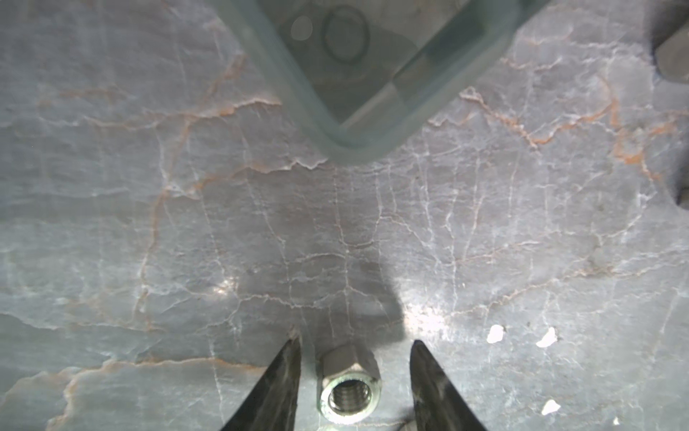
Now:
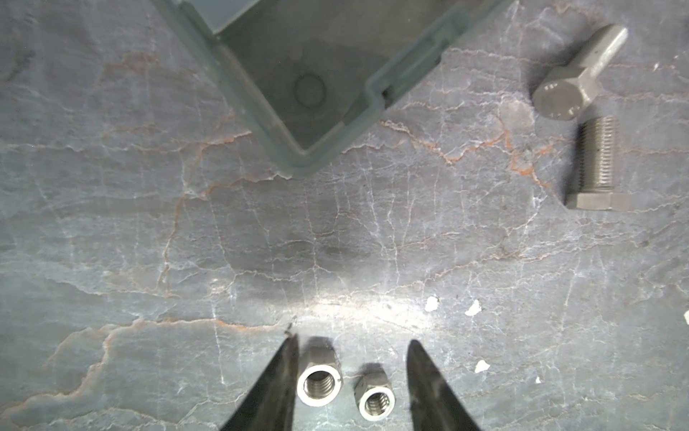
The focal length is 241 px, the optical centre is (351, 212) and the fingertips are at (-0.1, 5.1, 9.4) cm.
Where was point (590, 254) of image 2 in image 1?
out of view
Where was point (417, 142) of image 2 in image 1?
[492, 117]
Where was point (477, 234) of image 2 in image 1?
[561, 244]
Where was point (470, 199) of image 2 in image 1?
[557, 197]
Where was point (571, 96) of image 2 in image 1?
out of view
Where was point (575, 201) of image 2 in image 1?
out of view
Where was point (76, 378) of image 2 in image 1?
out of view
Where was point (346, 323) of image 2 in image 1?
[385, 359]
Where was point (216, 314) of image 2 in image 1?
[214, 352]
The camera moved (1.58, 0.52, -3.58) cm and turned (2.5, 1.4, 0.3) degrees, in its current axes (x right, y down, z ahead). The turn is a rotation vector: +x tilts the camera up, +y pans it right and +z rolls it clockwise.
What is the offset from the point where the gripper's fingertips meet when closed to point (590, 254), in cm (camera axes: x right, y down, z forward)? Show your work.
Same point in image 1: out of view, so can't triangulate
Depth ~ 16.2 cm
Right of the camera ~ 16.0 cm
Down from the camera ~ 2.6 cm
Offset = (right, down, depth) - fingertips = (16.0, 2.6, 16.2) - (-0.1, 5.1, 9.4) = (16.1, -2.5, 6.8) cm
Is that point where the fingertips would close? no
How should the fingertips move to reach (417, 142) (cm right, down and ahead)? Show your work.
Same point in image 1: (492, 117)
Lens distortion: small
With the camera's turn undone = (492, 117) rotated by (-2.5, -1.4, -0.3) degrees = (482, 129)
Parallax in x = 482 - 417 = 65 px
Pixels from centre = 482 - 351 = 131 px
Depth = (focal length * move right - pixels from centre * move ahead) / parallax = (241 * 1.58 - 131 * (-3.58)) / 65 = (380.78 - (-468.98)) / 65 = 849.76 / 65 = 13.1 cm
Right of the camera ~ 3.6 cm
Down from the camera ~ -3.5 cm
Offset = (right, down, depth) - fingertips = (3.6, -3.5, 13.1) - (-0.1, 5.1, 9.4) = (3.7, -8.6, 3.7) cm
Is that point where the fingertips would close? no
